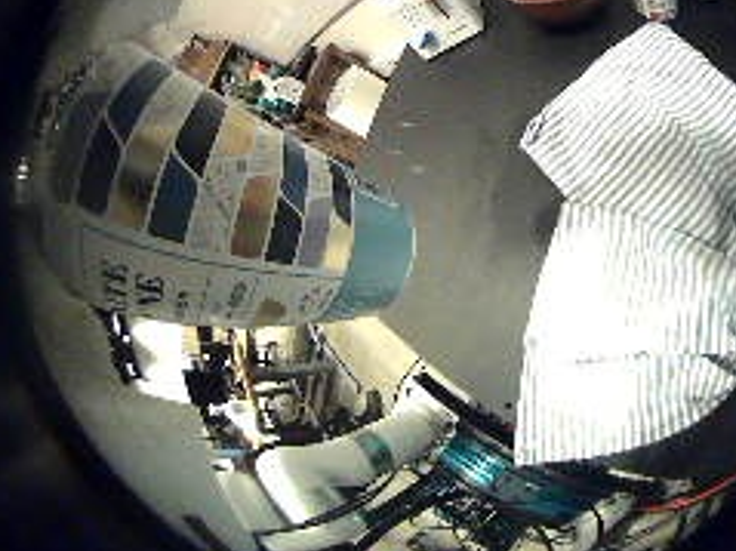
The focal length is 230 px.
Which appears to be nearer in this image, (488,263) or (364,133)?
(488,263)

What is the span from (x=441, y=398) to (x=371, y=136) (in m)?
0.614

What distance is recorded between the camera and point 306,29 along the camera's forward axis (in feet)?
2.614

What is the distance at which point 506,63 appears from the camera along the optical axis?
0.724 ft

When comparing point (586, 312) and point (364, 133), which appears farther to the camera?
point (364, 133)

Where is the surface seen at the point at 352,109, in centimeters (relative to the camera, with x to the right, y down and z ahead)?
(-10.3, -68.3, 82.8)

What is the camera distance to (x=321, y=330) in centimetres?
234.6

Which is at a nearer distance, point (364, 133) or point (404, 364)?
point (364, 133)

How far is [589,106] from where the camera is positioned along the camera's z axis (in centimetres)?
13.7

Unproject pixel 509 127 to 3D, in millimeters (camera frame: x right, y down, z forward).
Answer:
(196, -201, 238)

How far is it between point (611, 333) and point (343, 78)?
1.305m

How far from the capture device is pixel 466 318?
0.315 m

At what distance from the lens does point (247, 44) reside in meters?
1.121

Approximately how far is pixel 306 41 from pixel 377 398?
7.667 ft

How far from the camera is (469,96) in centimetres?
28.7

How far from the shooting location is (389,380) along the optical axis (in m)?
1.588

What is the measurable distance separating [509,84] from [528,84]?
0.033m

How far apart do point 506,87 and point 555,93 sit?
8.8 centimetres

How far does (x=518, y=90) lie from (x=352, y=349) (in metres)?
1.953

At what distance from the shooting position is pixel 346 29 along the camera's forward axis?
28.36 inches

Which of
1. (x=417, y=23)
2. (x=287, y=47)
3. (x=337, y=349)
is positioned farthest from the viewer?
(x=337, y=349)

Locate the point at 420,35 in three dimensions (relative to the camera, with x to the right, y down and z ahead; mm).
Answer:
(75, -472, 291)

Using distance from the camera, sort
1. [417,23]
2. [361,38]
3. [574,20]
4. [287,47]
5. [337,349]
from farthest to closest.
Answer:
[337,349], [287,47], [361,38], [417,23], [574,20]
